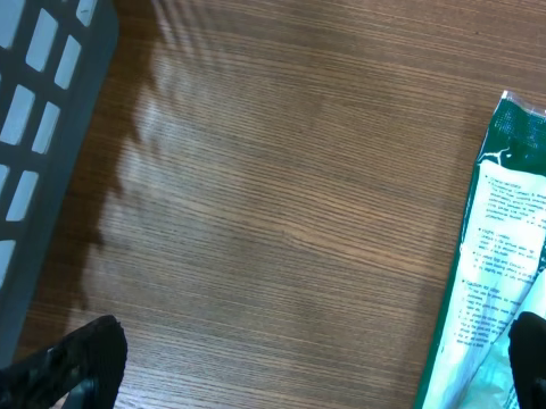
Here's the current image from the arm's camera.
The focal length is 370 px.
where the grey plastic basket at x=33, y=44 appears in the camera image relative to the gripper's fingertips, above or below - above
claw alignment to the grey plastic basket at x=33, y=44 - 12.8cm left and 6.5cm up
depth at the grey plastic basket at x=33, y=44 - 16.5cm
